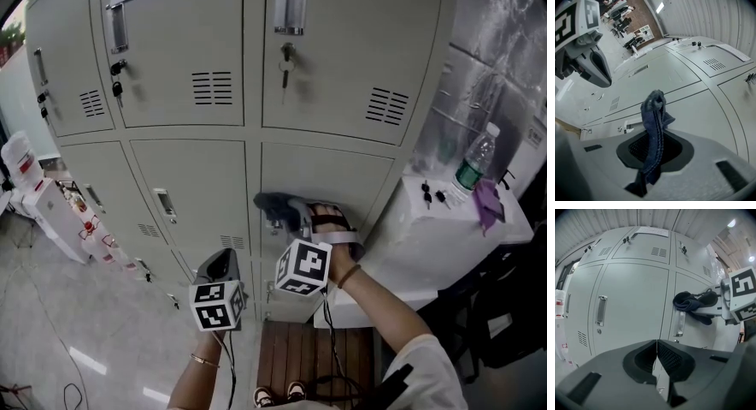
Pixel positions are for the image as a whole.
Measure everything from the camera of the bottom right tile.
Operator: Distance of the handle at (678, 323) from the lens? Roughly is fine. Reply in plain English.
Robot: 204 mm or so.
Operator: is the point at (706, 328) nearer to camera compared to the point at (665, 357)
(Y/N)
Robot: N.
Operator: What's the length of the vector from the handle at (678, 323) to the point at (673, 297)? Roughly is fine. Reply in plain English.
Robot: It's about 96 mm.
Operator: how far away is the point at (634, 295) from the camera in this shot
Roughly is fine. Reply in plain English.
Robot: The depth is 188 mm.
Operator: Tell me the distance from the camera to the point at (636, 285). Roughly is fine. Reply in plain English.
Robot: 189 mm or so.
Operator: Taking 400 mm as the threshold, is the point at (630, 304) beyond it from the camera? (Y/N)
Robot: N.
